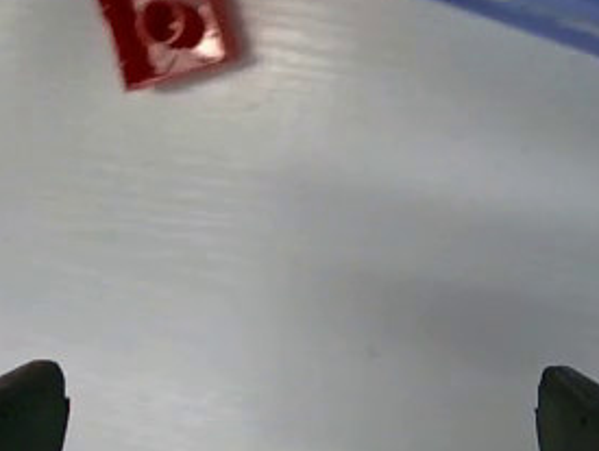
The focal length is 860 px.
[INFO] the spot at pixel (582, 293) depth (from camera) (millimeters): 263
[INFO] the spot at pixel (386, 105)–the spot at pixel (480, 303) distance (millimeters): 69
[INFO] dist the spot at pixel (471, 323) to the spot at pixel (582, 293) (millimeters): 36
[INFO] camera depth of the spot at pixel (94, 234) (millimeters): 280
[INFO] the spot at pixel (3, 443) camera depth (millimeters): 122
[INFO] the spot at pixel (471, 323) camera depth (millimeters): 269
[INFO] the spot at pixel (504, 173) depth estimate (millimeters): 260
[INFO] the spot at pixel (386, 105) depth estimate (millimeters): 262
